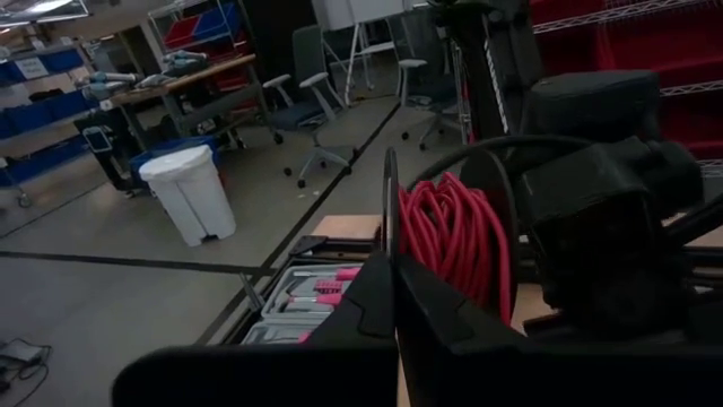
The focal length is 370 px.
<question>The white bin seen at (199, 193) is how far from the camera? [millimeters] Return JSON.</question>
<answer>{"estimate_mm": 2417}</answer>
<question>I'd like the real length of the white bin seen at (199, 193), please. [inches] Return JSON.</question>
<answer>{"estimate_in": 24.5}</answer>
